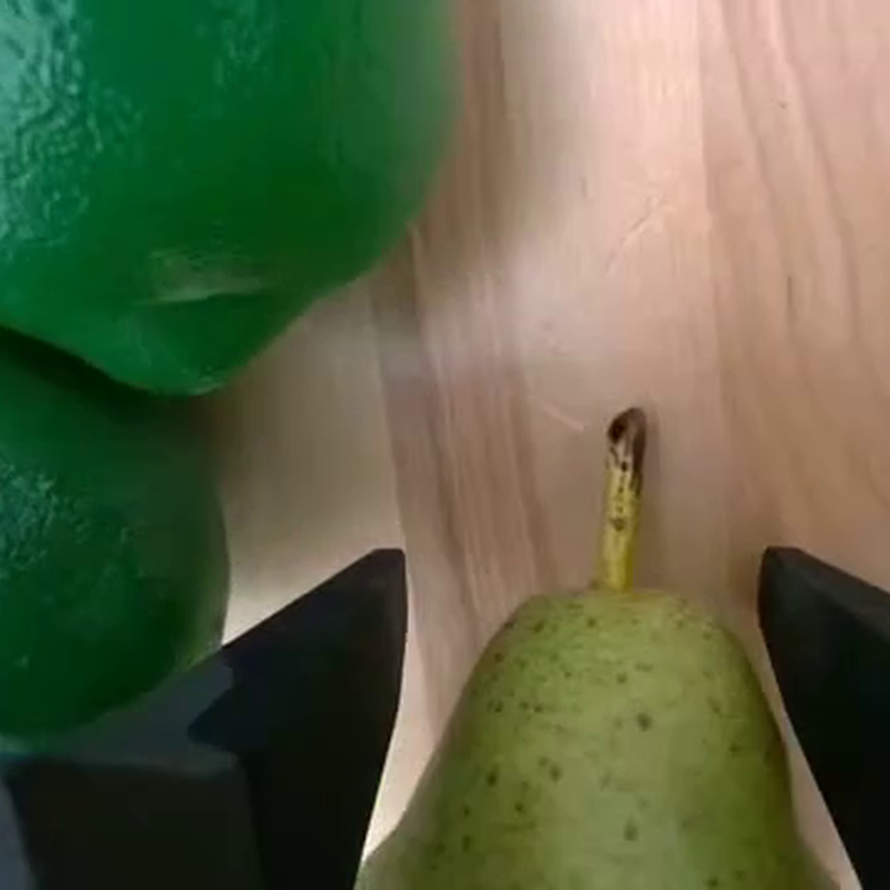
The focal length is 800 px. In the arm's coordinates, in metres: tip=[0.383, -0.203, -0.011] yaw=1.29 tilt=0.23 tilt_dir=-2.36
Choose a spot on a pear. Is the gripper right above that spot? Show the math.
Pear: at (606, 779)
Spot straight below the gripper: (584, 592)
Gap right in the image ≈ 0.006 m
Gap up in the image ≈ -0.002 m
Image right, in the arm's axes = (cos(yaw), sin(yaw)) = (cos(1.29), sin(1.29)) = (0.277, 0.961)
Image up, in the arm's axes = (-sin(yaw), cos(yaw)) = (-0.961, 0.277)
Move = gap right × image right + gap up × image up = 0.006 × (0.277, 0.961) + (-0.002) × (-0.961, 0.277) = (0.004, 0.005) m
Target = tip + move = (0.383, -0.203) + (0.004, 0.005) = (0.387, -0.198) m
Distance to move = √(0.004² + 0.005²) = 0.006 m
Lined up (within 0.02 m)? 0.006 < 0.02, so yes
